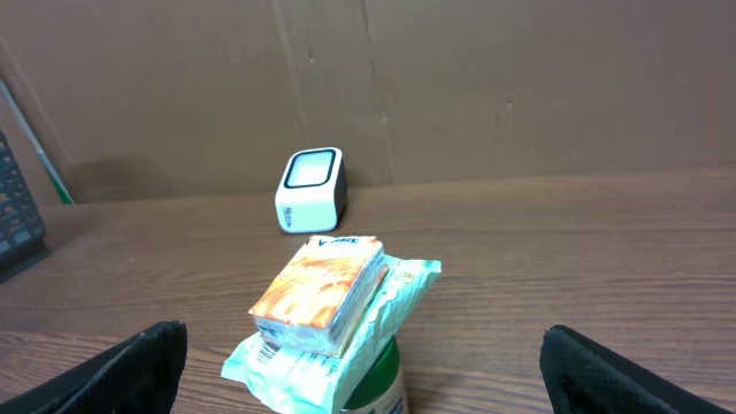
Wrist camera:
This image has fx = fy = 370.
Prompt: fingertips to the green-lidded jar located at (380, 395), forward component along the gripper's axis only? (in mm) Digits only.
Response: 78

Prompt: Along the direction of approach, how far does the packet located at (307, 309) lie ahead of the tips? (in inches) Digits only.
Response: 3.2

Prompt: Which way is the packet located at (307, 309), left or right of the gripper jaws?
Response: left

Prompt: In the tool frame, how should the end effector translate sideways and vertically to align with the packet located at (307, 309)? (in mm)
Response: left 30 / down 57

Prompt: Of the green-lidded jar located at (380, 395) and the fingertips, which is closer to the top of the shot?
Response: the fingertips

